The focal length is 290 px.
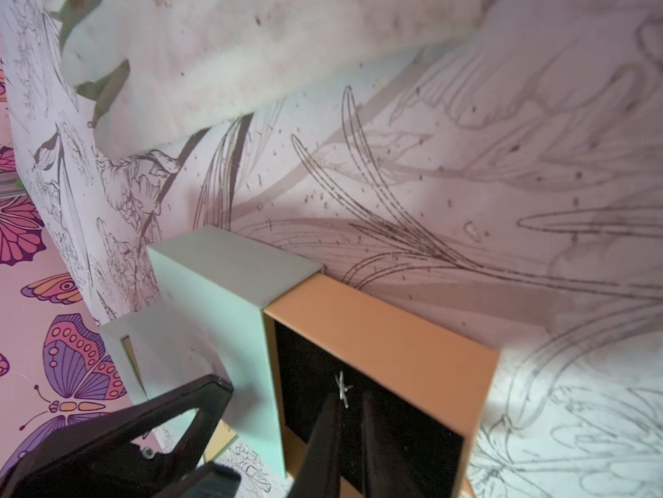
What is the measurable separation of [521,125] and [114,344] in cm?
36.9

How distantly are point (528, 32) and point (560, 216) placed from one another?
0.134ft

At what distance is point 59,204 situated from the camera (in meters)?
0.43

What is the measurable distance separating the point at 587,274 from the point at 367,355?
2.40 inches

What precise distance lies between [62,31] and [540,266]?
262mm

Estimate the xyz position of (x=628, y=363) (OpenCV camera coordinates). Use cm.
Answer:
(7.6, 2.7, 7.0)

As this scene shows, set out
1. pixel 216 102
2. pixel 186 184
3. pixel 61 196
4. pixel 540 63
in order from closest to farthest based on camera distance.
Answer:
1. pixel 540 63
2. pixel 216 102
3. pixel 186 184
4. pixel 61 196

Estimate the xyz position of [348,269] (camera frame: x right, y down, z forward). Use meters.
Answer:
(0.008, 0.008, 0.121)

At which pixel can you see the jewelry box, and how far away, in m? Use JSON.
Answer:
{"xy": [211, 277], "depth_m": 0.125}

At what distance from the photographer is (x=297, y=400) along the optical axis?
133 mm

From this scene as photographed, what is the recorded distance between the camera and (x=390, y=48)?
0.07m

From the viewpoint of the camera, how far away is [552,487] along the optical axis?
95 millimetres

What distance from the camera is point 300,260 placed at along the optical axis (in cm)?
13.4

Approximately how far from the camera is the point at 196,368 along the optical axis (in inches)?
6.78

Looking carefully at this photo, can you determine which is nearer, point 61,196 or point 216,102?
point 216,102

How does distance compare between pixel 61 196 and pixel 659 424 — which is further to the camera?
pixel 61 196

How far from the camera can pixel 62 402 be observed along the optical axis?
574mm

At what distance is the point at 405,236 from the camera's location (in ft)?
0.33
